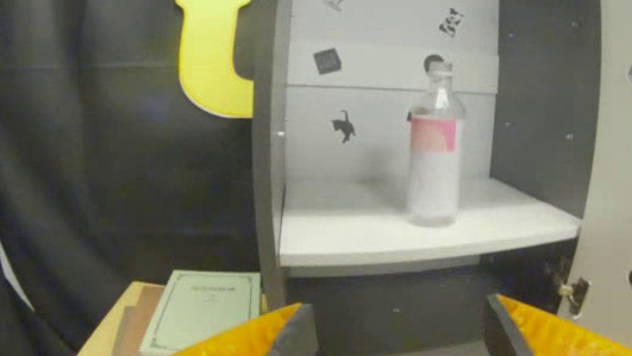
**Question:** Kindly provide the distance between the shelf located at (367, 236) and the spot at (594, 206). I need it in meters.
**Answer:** 0.277 meters

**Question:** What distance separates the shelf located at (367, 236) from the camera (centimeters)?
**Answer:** 41.2 centimeters

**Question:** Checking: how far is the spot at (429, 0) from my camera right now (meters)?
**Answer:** 0.568 meters

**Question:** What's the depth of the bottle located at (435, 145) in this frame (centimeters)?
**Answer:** 40.7 centimeters

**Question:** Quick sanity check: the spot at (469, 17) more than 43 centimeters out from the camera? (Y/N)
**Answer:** Y

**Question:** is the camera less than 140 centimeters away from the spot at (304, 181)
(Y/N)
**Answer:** Y

